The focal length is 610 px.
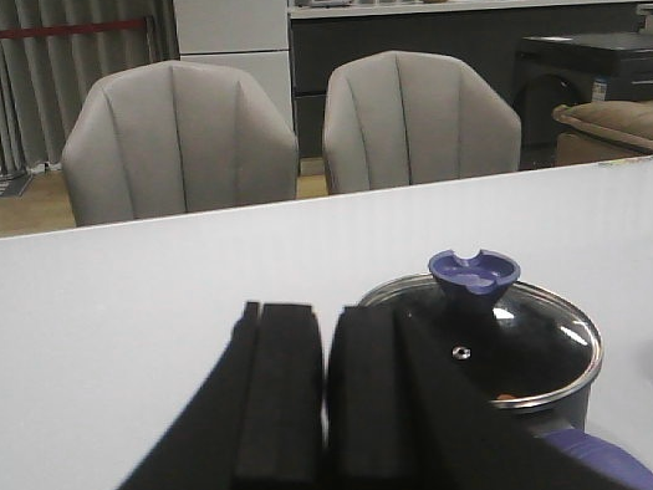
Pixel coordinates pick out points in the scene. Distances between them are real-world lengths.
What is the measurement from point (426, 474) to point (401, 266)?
2.162 feet

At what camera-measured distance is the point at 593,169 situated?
1041mm

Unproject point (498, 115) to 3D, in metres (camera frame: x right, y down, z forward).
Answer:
(0.367, -0.278, 1.296)

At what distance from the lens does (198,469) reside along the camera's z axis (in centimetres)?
7.3

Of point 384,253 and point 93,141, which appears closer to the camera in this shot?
point 384,253

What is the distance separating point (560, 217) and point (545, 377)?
0.53 m

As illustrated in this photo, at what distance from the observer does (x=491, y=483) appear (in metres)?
0.07

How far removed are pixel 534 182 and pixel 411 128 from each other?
1.342 ft

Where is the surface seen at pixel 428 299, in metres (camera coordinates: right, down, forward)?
(0.077, 0.041, 0.468)

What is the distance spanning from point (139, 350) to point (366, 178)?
0.79 meters

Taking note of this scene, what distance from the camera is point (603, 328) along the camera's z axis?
1.935ft

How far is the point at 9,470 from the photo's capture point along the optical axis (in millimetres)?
457

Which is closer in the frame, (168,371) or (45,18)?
(168,371)

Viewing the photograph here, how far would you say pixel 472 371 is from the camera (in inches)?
14.86

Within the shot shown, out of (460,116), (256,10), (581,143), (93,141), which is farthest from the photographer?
(256,10)

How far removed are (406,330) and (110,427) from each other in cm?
44.7

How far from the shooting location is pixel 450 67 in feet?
4.38

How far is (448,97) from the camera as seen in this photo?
1.33 metres

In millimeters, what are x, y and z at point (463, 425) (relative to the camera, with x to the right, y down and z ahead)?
(17, 23, 80)

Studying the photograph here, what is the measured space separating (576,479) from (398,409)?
0.093ft

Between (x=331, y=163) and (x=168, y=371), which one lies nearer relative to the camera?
(x=168, y=371)

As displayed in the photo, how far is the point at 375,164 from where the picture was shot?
4.331ft

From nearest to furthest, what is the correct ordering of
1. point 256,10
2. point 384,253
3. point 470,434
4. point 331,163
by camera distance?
point 470,434, point 384,253, point 331,163, point 256,10
